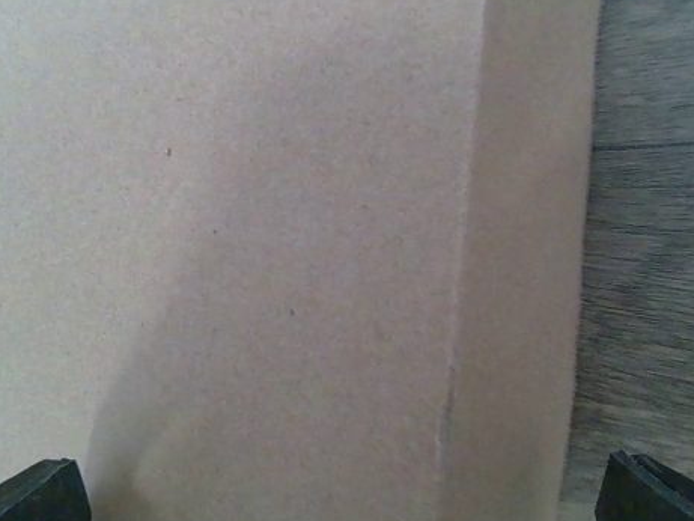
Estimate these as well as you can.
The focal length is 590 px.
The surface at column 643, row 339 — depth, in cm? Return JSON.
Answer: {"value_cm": 11.8}
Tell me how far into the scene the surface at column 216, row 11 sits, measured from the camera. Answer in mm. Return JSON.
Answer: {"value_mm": 96}
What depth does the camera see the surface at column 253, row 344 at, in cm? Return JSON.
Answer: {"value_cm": 8.5}
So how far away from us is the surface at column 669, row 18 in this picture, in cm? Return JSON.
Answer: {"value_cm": 12.3}
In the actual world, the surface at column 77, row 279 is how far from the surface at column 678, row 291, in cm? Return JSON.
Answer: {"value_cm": 11.4}
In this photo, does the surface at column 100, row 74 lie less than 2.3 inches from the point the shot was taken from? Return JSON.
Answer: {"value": false}
